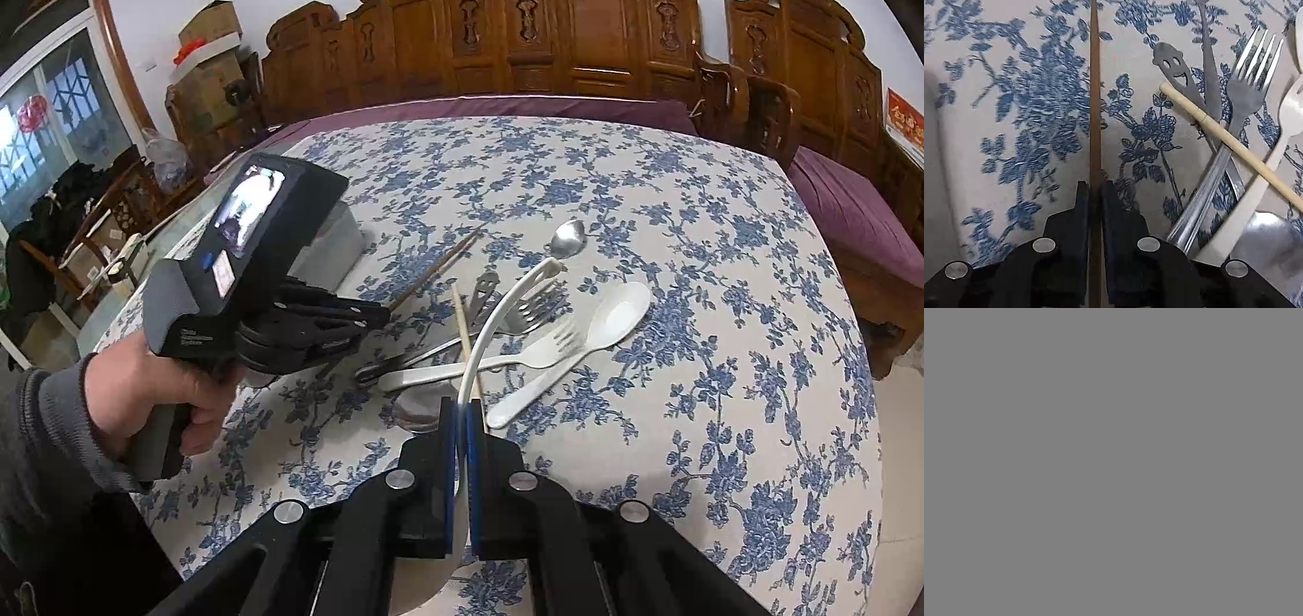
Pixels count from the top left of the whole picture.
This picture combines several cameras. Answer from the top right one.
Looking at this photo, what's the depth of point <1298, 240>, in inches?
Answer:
5.2 in
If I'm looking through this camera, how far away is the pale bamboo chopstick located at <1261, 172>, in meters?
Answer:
0.138 m
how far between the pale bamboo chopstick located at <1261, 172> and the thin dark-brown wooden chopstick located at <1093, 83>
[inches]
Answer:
4.2 in
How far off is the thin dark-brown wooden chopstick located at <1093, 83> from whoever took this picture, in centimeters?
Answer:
15.9 cm
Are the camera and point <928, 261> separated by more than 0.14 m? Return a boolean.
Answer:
False
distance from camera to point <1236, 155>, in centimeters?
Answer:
14.7 cm
